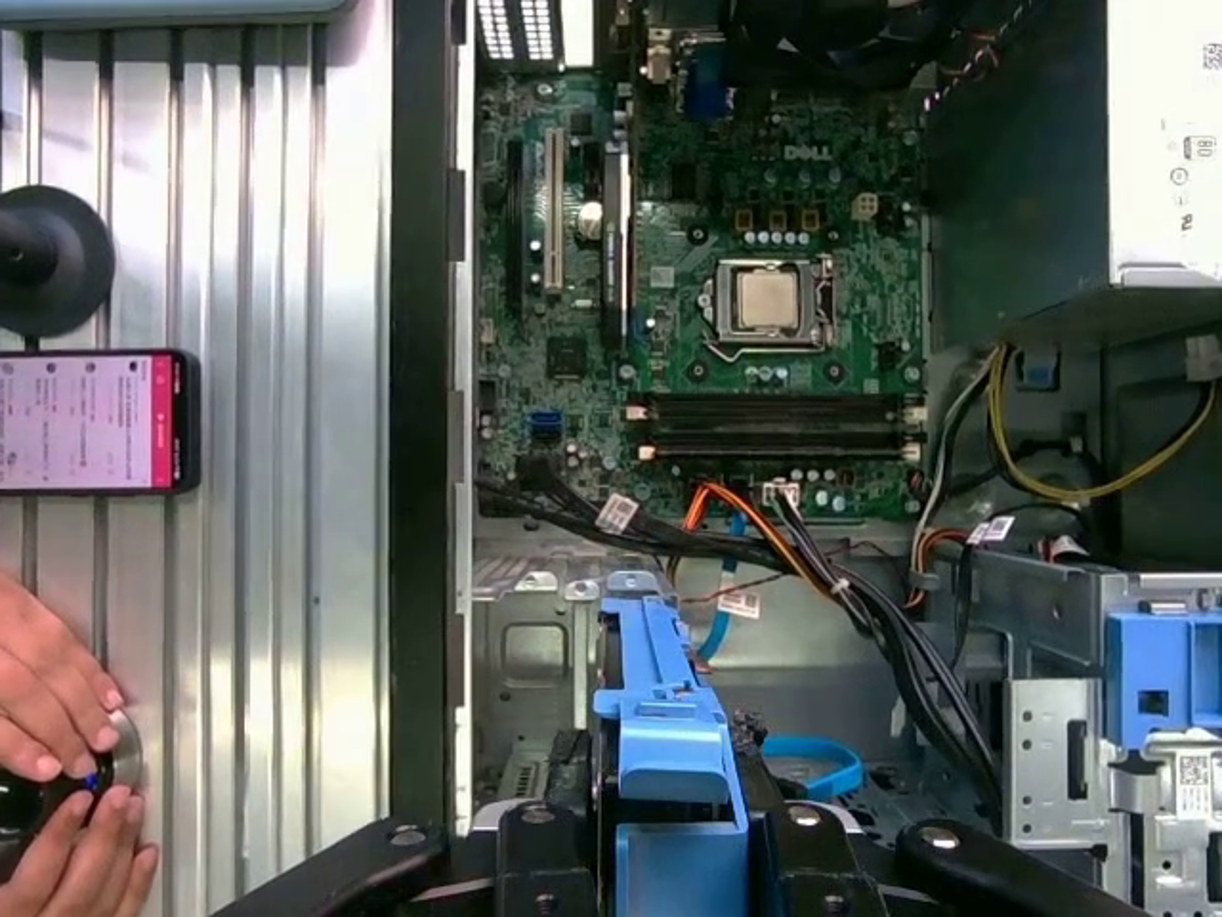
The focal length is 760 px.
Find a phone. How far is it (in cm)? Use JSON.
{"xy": [96, 421], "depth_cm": 40.8}
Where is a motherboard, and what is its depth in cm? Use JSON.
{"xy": [701, 277], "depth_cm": 41.2}
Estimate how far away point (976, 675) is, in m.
0.416
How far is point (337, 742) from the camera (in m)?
0.422
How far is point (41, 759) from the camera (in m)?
0.364
